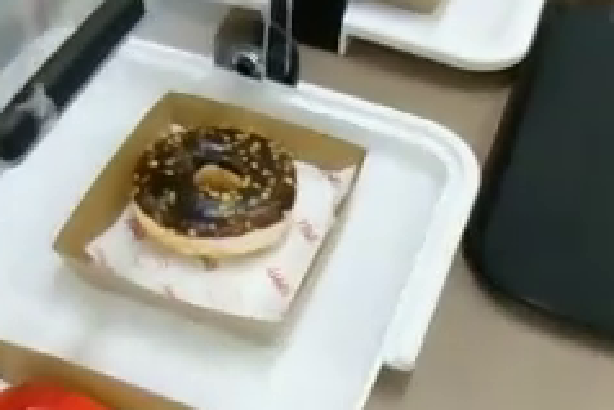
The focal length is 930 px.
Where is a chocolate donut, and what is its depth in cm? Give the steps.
Pixel: (212, 186)
Opposite edges: (135, 192), (295, 192)
Apparent size = 295 - 135 = 160 px
Actual size ≈ 9.0 cm
Depth = focal length · actual size / apparent size = 930 · 9.0 / 160 = 52.3 cm
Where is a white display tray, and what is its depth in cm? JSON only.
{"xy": [483, 32], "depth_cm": 66.9}
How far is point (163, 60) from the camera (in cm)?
61.2
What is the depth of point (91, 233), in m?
0.511
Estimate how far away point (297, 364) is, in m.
0.483
